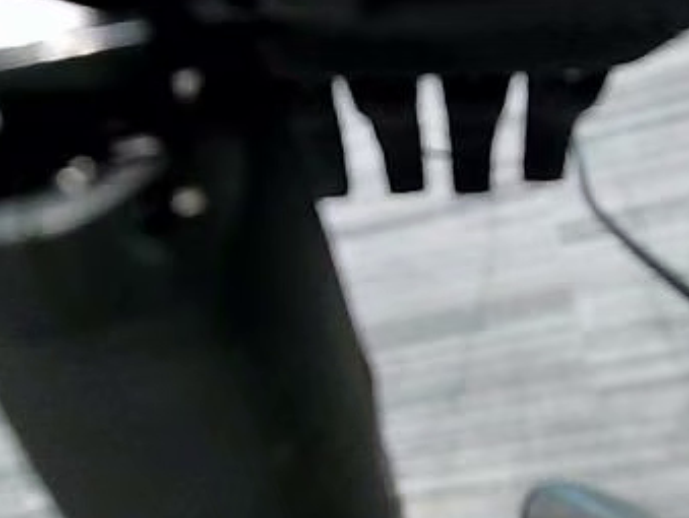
Camera distance of pixel (x=350, y=47)? In centimeters, please. Reply in plain English.
That's 6 centimeters.

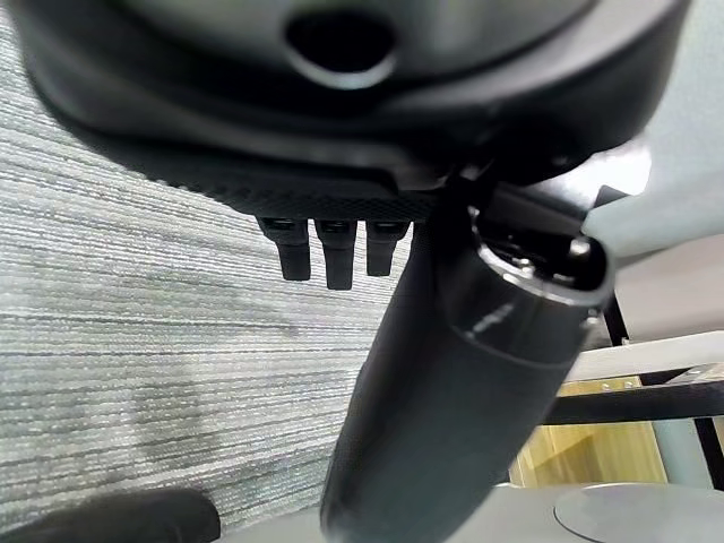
Camera distance of pixel (x=453, y=131)? In centimeters, please. Reply in plain English.
That's 5 centimeters.

